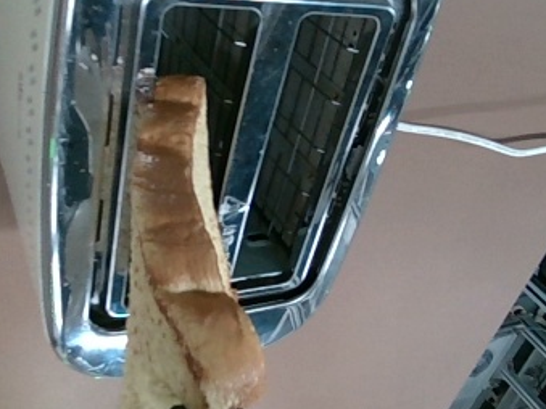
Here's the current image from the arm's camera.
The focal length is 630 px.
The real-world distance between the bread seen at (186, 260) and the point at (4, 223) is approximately 31.3 cm.
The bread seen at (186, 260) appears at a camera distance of 16.3 cm.
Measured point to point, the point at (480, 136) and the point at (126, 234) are 45.9 cm apart.
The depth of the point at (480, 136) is 61.7 cm.
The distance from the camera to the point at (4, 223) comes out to 42.8 cm.
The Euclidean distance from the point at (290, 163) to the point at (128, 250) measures 9.0 cm.
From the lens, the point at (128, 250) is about 25.2 cm away.
